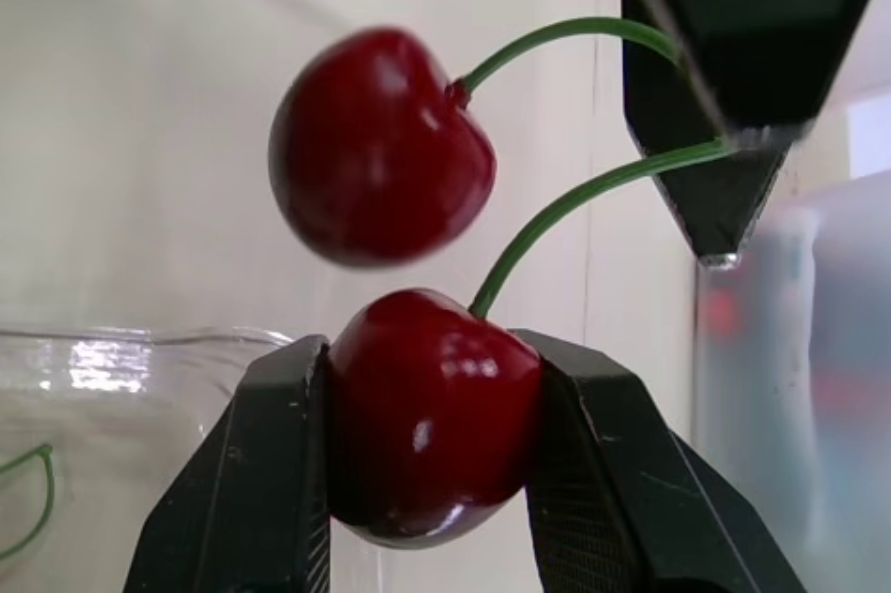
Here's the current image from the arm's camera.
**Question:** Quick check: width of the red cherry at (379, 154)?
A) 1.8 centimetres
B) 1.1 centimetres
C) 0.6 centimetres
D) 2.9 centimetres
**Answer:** D

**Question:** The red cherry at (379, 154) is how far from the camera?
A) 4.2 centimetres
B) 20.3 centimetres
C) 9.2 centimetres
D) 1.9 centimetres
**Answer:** C

